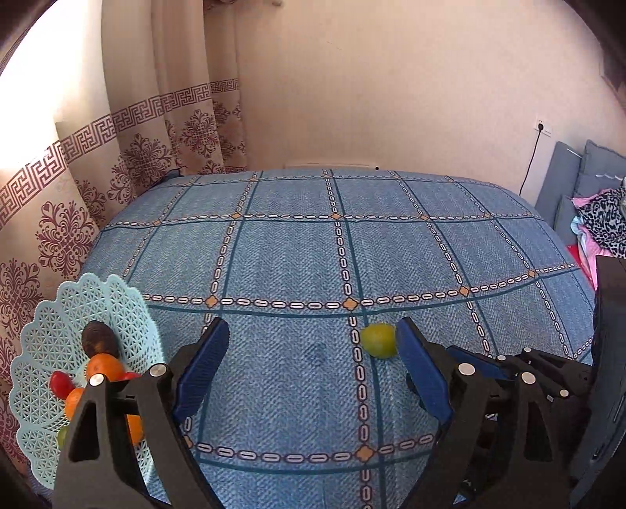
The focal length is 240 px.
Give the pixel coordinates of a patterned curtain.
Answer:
(79, 219)

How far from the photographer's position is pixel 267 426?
0.452ft

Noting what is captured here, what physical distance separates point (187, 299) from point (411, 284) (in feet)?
0.732

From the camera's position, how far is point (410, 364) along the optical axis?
3.65 inches

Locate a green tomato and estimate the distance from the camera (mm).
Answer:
(376, 340), 168 mm

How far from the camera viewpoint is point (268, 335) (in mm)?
190

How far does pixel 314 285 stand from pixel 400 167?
38.36 inches

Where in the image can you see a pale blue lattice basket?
(46, 313)

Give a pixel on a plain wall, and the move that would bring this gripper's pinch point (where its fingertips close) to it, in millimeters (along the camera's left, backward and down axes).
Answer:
[391,98], offset (-333, -663, -687)

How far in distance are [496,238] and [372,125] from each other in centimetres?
80.5

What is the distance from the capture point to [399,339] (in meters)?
0.108

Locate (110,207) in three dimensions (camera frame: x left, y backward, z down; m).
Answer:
(0.381, -0.334, -0.094)

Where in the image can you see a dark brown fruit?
(99, 336)

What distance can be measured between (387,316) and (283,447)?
140 millimetres

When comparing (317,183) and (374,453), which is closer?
(374,453)

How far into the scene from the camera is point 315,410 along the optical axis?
0.489 ft

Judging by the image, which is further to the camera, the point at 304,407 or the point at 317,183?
the point at 317,183

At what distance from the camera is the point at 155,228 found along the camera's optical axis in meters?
0.289

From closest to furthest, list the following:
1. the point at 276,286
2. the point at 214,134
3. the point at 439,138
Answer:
the point at 276,286 → the point at 214,134 → the point at 439,138

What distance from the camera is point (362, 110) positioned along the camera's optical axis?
0.844m

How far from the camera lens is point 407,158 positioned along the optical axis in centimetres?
96.5

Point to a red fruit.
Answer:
(60, 383)

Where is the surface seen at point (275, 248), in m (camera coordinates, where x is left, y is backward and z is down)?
(0.038, -0.261, -0.010)
